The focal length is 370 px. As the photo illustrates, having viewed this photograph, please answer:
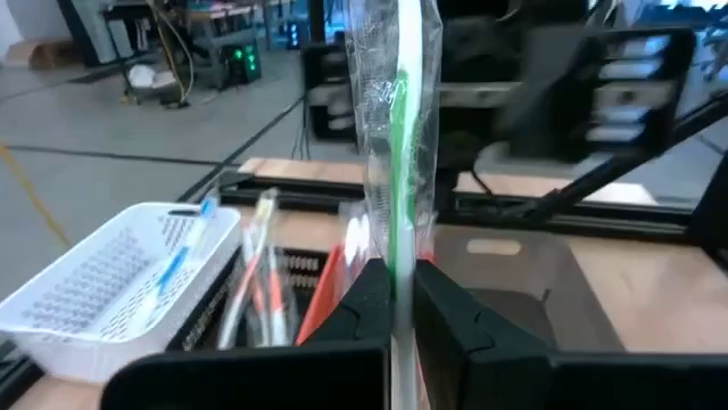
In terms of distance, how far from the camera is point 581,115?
0.170 meters

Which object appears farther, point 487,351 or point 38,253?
point 38,253

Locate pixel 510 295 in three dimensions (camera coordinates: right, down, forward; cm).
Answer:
(16.5, 10.0, 42.3)

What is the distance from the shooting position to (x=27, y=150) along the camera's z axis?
305.9cm

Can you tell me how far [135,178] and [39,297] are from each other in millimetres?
2675

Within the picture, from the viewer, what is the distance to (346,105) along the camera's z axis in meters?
0.220

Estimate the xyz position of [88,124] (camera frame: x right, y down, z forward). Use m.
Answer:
(-2.704, -0.812, 3.531)

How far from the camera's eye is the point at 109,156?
2917mm

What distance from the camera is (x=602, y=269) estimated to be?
46.0 cm

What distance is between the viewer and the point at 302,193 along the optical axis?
0.612m

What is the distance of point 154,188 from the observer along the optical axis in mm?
2493

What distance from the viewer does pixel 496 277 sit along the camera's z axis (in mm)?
421

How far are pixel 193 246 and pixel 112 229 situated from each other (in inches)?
3.78

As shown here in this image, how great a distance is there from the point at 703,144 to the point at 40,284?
4.020 metres

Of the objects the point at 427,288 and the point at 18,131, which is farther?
the point at 18,131

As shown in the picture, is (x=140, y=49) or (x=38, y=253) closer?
(x=38, y=253)

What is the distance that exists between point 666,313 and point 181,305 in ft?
1.637

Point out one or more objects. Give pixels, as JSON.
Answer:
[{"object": "green toothbrush", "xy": [398, 126]}]
